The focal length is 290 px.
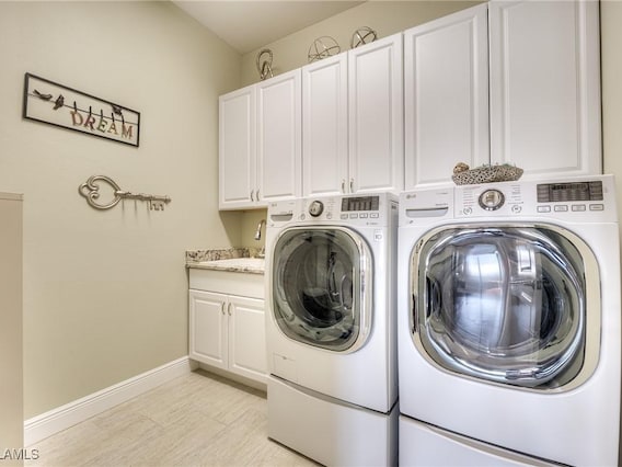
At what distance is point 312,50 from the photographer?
2.44 metres

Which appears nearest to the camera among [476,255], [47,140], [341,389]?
[476,255]

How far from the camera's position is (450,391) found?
3.53ft

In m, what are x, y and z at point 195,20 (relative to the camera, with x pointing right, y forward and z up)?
(-0.95, 2.39, 1.76)

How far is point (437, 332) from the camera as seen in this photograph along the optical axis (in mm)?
1121

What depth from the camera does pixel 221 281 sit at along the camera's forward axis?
6.89ft

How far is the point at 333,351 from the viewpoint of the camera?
131 centimetres

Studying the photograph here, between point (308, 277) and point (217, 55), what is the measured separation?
2.29 meters

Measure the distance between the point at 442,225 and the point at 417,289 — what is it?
272 mm

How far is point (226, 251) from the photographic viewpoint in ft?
8.73

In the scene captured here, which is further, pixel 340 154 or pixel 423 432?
pixel 340 154

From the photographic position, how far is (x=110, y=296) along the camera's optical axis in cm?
186

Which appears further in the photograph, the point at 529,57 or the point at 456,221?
the point at 529,57

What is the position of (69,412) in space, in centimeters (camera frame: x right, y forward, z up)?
(-136, 164, -101)

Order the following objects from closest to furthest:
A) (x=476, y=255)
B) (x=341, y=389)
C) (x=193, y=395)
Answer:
(x=476, y=255) < (x=341, y=389) < (x=193, y=395)

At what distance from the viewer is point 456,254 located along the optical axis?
1.10 metres

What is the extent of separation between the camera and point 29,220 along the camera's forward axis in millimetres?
1509

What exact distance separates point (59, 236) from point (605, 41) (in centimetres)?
288

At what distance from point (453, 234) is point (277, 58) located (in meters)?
2.37

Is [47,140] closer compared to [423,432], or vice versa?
[423,432]

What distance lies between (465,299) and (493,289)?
99 millimetres

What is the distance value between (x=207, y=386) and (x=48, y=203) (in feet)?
5.05

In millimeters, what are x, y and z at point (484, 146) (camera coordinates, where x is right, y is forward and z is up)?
(930, 1531, 465)
